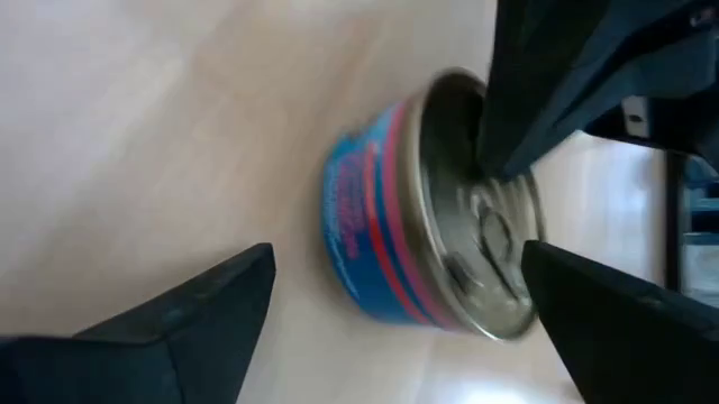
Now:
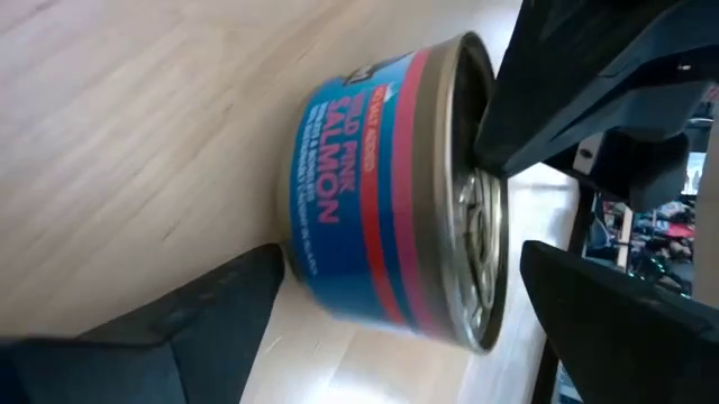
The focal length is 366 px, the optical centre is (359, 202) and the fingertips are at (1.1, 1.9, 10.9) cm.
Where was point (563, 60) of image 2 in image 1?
[540, 61]
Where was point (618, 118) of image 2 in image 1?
[628, 89]
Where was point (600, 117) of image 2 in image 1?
[601, 96]
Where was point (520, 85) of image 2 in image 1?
[505, 97]
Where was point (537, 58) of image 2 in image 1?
[519, 66]
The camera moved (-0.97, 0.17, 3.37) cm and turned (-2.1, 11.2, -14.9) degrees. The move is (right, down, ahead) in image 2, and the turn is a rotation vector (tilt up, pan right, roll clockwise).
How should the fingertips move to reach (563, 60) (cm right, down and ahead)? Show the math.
In image 1: (540, 61)
Lens distortion: small
Without the rotation = (540, 61) rotated by (2.1, -11.2, 14.9) degrees = (489, 97)
Parallax in x = 489 - 563 = -74 px
Pixels from centre = 489 - 359 = 130 px
Depth = (focal length * move right - pixels from centre * move ahead) / parallax = (366 * (-0.97) - 130 * 3.37) / (-74) = (-355.02 - 438.1) / (-74) = -793.12 / (-74) = 10.7 cm
Right of the camera = (x - centre x) * depth / focal length = (563 - 359) * 10.7 / 366 = 6.0 cm
Down from the camera = (y - centre y) * depth / focal length = (60 - 202) * 10.7 / 366 = -4.2 cm
Offset = (right, down, depth) - fingertips = (6.0, -4.2, 10.7) - (1.1, 1.9, 10.9) = (4.9, -6.1, -0.2) cm
Between the fingers? no
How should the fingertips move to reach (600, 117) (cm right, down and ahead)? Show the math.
In image 1: (601, 96)
Lens distortion: small
Without the rotation = (601, 96) rotated by (2.1, -11.2, 14.9) degrees = (529, 144)
Parallax in x = 529 - 600 = -71 px
Pixels from centre = 529 - 359 = 170 px
Depth = (focal length * move right - pixels from centre * move ahead) / parallax = (366 * (-0.97) - 170 * 3.37) / (-71) = (-355.02 - 572.9) / (-71) = -927.92 / (-71) = 13.1 cm
Right of the camera = (x - centre x) * depth / focal length = (600 - 359) * 13.1 / 366 = 8.6 cm
Down from the camera = (y - centre y) * depth / focal length = (117 - 202) * 13.1 / 366 = -3.0 cm
Offset = (right, down, depth) - fingertips = (8.6, -3.0, 13.1) - (1.1, 1.9, 10.9) = (7.5, -4.9, 2.2) cm
Between the fingers? no
